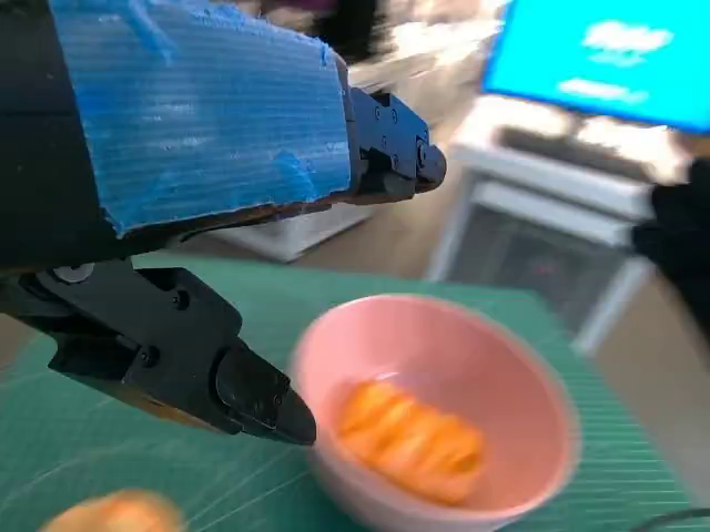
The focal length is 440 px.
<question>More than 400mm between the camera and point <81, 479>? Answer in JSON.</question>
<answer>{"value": false}</answer>
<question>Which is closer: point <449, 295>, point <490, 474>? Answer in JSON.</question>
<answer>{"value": "point <490, 474>"}</answer>
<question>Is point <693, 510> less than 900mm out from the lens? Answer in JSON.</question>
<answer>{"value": true}</answer>
